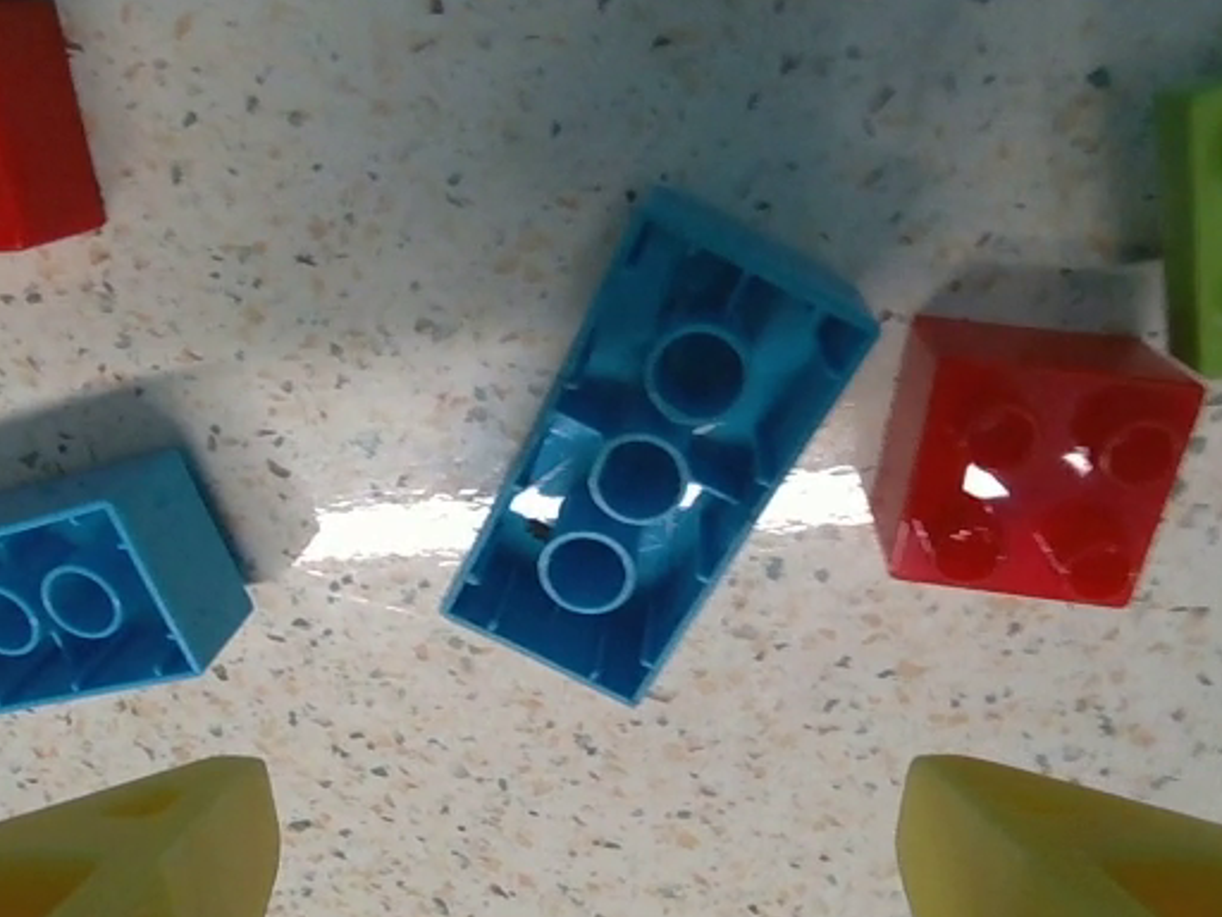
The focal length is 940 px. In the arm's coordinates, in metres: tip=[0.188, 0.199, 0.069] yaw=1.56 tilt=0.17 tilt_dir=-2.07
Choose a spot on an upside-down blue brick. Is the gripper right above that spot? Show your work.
Upside-down blue brick: at (657, 447)
Going straight down, the gripper lands at: (627, 595)
Gap right in the picture ≈ 0.003 m
Gap up in the picture ≈ 0.021 m
Picture right, in the arm's axes = (cos(yaw), sin(yaw)) = (cos(1.56), sin(1.56)) = (0.011, 1.000)
Picture up, in the arm's axes = (-sin(yaw), cos(yaw)) = (-1.000, 0.011)
Move = gap right · picture right + gap up · picture up = 0.003 · (0.011, 1.000) + 0.021 · (-1.000, 0.011) = (-0.021, 0.003) m
Target = tip + move = (0.188, 0.199) + (-0.021, 0.003) = (0.167, 0.202) m
Distance to move = √((-0.021)² + 0.003²) = 0.021 m
Lined up (within 0.02 m)? 0.021 ≥ 0.02, so no
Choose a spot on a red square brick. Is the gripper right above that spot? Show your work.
Red square brick: at (1034, 459)
Going straight down, the gripper lands at: (627, 595)
Gap right in the picture ≈ 0.050 m
Gap up in the picture ≈ 0.023 m
Picture right, in the arm's axes = (cos(yaw), sin(yaw)) = (cos(1.56), sin(1.56)) = (0.011, 1.000)
Picture up, in the arm's axes = (-sin(yaw), cos(yaw)) = (-1.000, 0.011)
Move = gap right · picture right + gap up · picture up = 0.050 · (0.011, 1.000) + 0.023 · (-1.000, 0.011) = (-0.022, 0.050) m
Target = tip + move = (0.188, 0.199) + (-0.022, 0.050) = (0.166, 0.249) m
Distance to move = √((-0.022)² + 0.050²) = 0.055 m
Lined up (within 0.02 m)? 0.055 ≥ 0.02, so no
